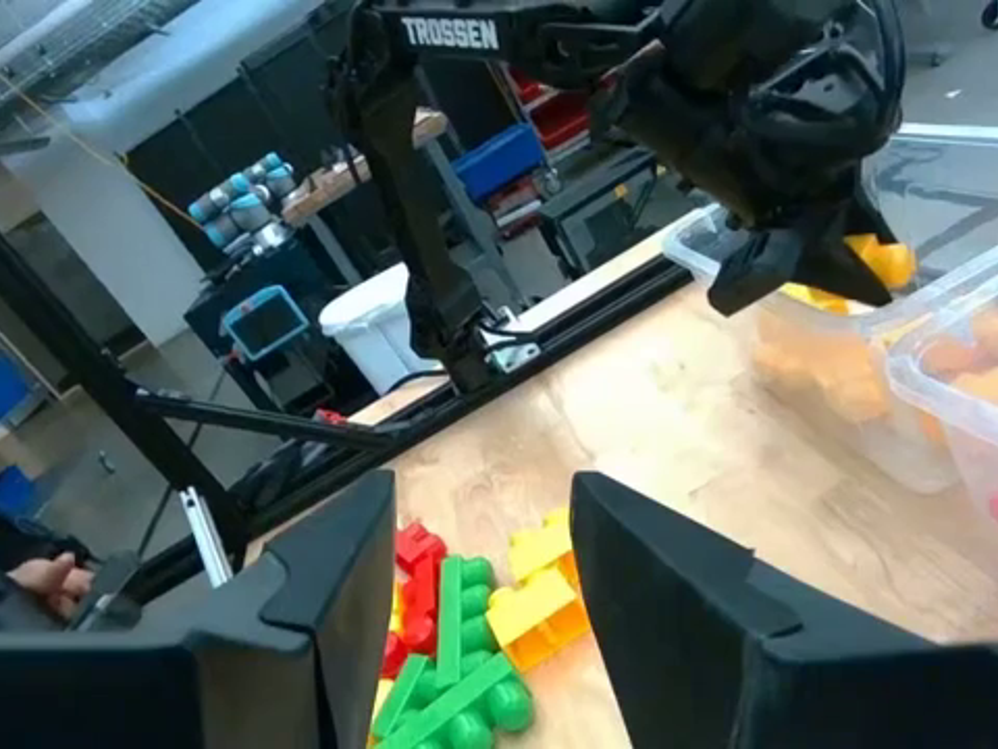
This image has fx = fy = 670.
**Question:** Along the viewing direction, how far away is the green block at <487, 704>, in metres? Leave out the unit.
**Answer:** 0.439

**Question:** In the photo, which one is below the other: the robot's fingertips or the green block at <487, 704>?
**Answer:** the green block at <487, 704>

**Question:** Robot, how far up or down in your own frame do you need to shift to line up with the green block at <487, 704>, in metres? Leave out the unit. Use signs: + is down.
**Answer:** +0.299

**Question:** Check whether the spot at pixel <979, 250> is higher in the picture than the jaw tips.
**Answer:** yes

